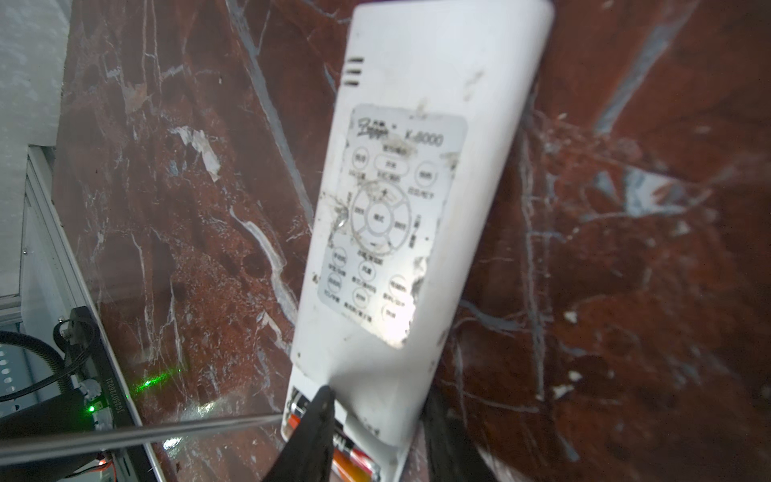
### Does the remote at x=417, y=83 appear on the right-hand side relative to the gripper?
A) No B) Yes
B

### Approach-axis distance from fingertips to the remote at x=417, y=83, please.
1.8 cm.

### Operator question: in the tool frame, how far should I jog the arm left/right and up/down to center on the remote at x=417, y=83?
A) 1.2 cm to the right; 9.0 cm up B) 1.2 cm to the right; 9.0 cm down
A

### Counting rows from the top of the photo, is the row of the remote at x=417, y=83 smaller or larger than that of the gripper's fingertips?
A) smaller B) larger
A

